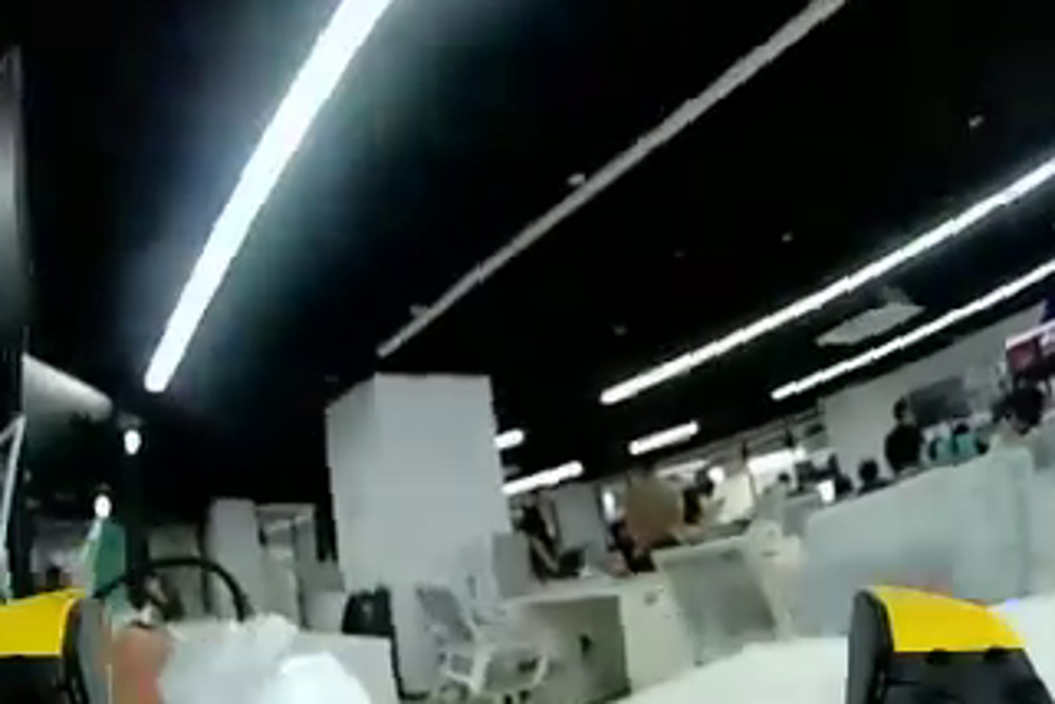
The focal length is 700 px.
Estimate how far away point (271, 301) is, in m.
3.980
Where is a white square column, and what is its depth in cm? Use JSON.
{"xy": [409, 439], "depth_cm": 449.0}
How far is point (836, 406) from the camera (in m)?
4.728
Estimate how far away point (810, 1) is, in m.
2.231
